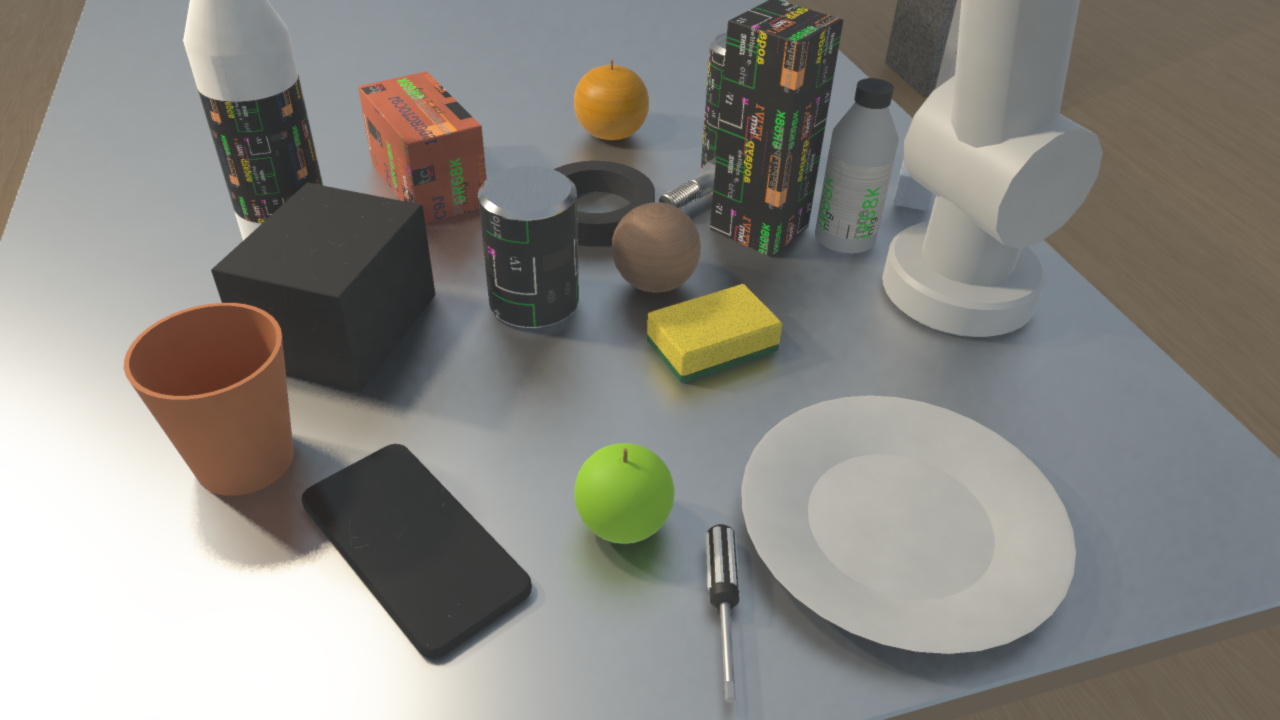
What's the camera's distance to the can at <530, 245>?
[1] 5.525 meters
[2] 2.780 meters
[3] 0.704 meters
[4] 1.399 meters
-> 3
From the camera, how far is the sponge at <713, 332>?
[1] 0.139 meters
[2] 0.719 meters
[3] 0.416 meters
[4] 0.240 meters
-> 2
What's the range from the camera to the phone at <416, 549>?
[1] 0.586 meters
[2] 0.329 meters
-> 1
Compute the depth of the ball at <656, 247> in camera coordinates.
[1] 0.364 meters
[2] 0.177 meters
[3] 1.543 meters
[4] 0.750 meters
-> 4
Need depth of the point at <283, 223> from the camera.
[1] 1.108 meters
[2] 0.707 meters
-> 2
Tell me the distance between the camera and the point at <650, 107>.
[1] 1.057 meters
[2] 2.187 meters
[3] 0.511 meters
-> 1
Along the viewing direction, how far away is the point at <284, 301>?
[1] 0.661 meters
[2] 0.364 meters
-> 1
